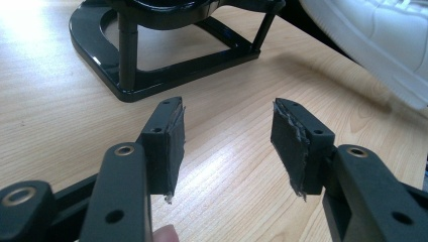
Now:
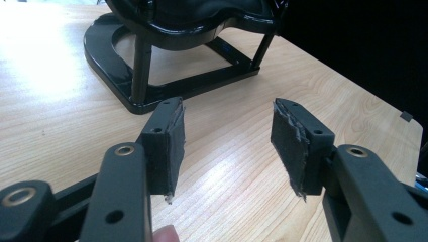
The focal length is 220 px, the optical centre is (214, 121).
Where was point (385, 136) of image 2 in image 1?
[393, 122]
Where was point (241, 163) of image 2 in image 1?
[239, 153]
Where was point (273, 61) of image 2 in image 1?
[274, 44]
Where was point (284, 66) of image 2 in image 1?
[286, 49]
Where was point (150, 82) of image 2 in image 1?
[140, 67]
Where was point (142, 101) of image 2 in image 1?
[132, 87]
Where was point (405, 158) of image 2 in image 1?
[414, 145]
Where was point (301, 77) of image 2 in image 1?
[304, 60]
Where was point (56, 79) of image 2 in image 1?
[38, 65]
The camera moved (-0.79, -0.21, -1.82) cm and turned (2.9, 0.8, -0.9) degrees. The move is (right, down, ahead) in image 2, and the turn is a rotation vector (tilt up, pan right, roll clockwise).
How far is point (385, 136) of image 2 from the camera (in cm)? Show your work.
Same point in image 1: (393, 122)
Lens distortion: small
Without the rotation = (393, 122) rotated by (-2.9, -0.8, 0.9) degrees = (388, 136)
Parallax in x = 388 - 385 = 3 px, too small to triangulate
Depth ~ 40.1 cm
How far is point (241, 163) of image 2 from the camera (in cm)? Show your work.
Same point in image 1: (239, 153)
Lens distortion: small
Without the rotation = (239, 153) rotated by (-2.9, -0.8, 0.9) degrees = (236, 165)
Parallax in x = 236 - 241 = -5 px, too small to triangulate
Depth ~ 25.0 cm
